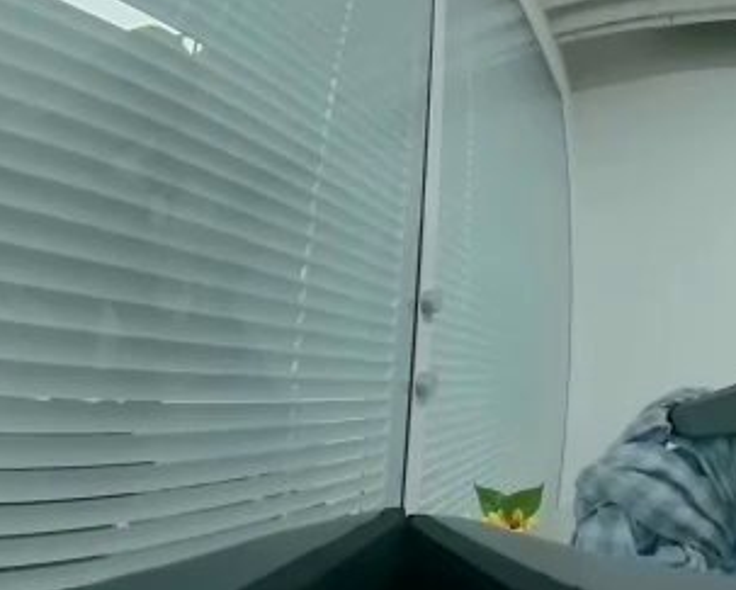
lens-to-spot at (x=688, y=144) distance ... 132 cm
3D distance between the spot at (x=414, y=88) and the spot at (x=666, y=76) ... 196 cm
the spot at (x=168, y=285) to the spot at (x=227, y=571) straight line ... 24 cm
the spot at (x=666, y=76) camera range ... 146 cm
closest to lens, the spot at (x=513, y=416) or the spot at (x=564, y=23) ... the spot at (x=513, y=416)
